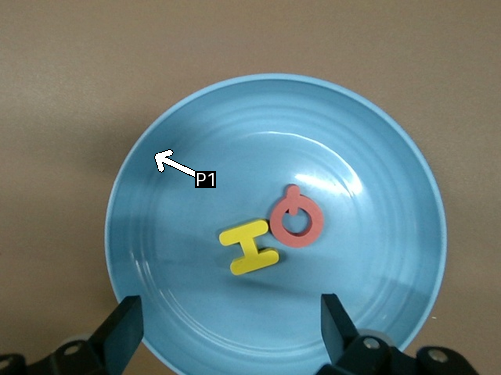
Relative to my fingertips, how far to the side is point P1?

I'd say 4.6 cm to the left.

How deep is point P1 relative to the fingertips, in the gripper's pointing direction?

Estimated 2.7 cm.

